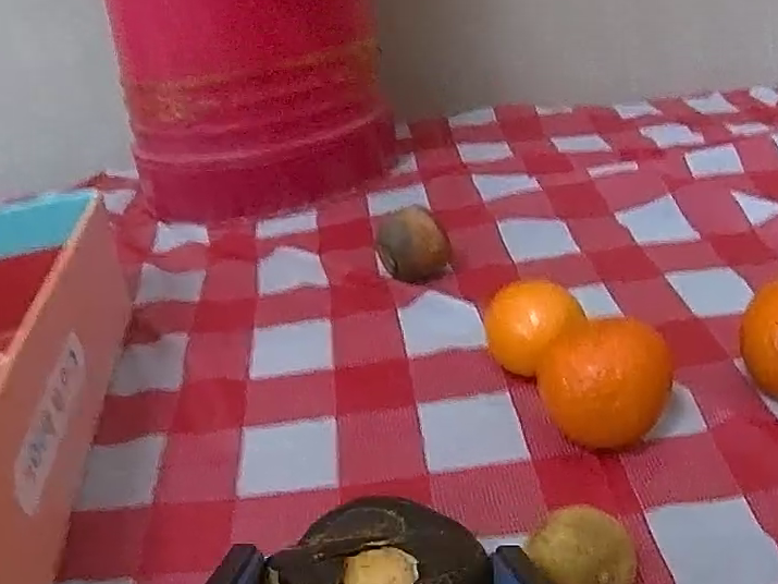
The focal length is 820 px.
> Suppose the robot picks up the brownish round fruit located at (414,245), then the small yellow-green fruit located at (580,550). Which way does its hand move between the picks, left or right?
right
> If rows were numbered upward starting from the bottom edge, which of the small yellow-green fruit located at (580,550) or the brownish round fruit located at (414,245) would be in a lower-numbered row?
the small yellow-green fruit
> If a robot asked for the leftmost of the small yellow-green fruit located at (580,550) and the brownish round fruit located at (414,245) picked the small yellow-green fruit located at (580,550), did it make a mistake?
yes
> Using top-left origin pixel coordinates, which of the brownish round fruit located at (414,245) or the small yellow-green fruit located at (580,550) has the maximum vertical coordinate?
the small yellow-green fruit
